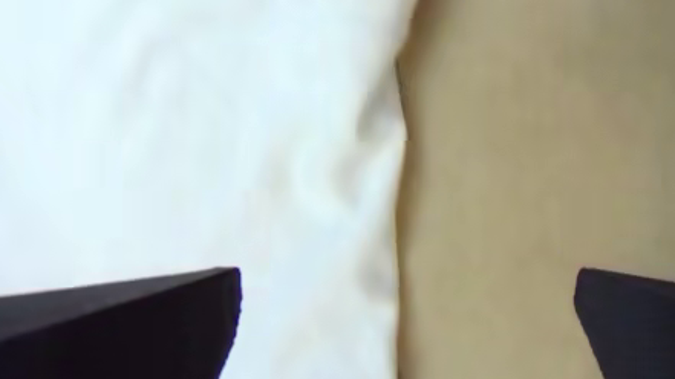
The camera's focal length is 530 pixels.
**Question:** please estimate depth for pixel (202, 92)
Measure in centimeters. No need to be exact.
**Answer:** 22

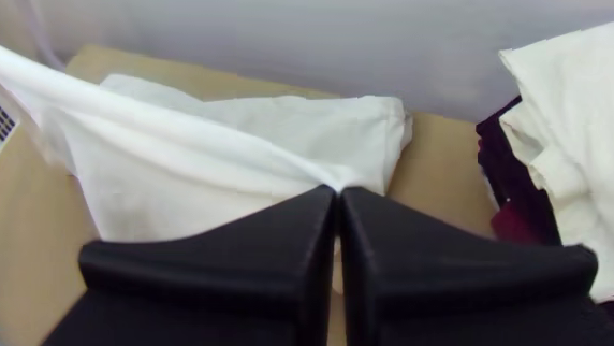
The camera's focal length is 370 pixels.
**Question:** please estimate depth for pixel (84, 67)
Measure in centimeters. No need to be exact.
**Answer:** 70

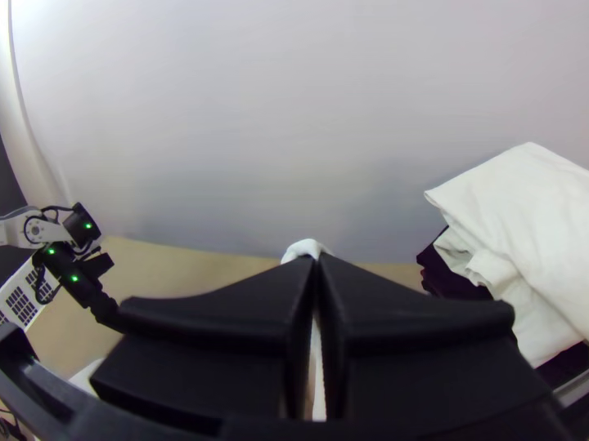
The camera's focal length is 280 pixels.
**Question:** please estimate depth for pixel (435, 23)
Measure in centimeters. No need to be exact.
**Answer:** 29

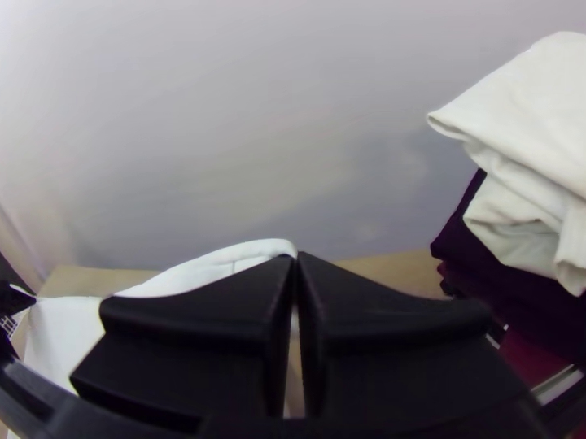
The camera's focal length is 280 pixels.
**Question:** please estimate depth for pixel (312, 127)
Measure in centimeters. No need to be exact.
**Answer:** 30

